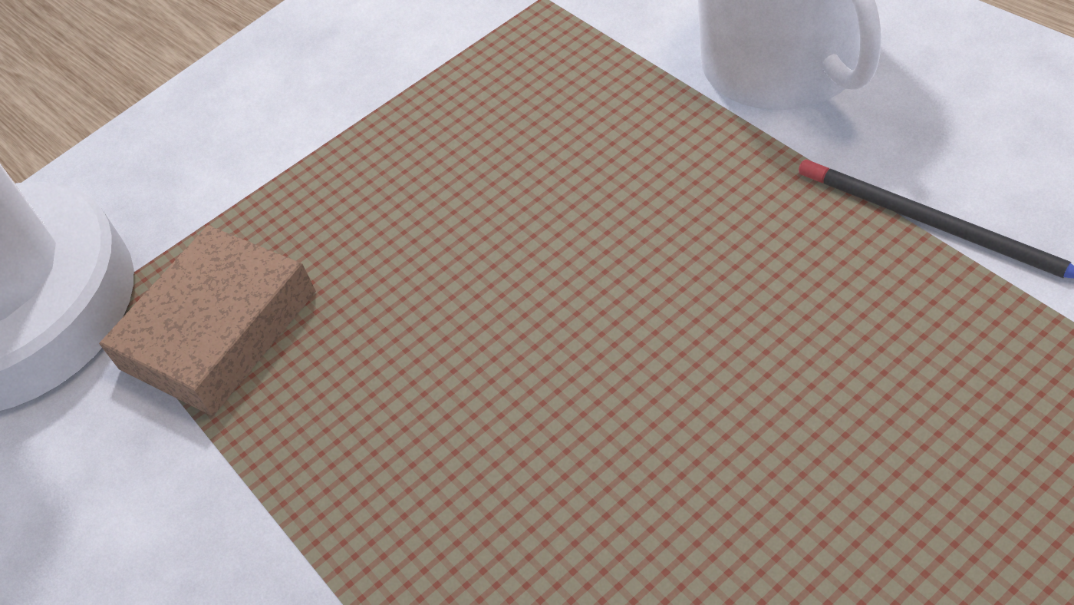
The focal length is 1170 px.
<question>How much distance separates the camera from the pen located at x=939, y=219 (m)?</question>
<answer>0.56 m</answer>
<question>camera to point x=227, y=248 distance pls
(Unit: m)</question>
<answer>0.60 m</answer>
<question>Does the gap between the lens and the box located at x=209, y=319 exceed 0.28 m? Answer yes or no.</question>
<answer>yes</answer>
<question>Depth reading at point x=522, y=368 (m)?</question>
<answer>0.55 m</answer>
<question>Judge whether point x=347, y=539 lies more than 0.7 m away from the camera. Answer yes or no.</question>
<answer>no</answer>
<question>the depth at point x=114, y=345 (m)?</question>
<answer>0.57 m</answer>
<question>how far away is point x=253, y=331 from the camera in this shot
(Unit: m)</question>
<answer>0.57 m</answer>
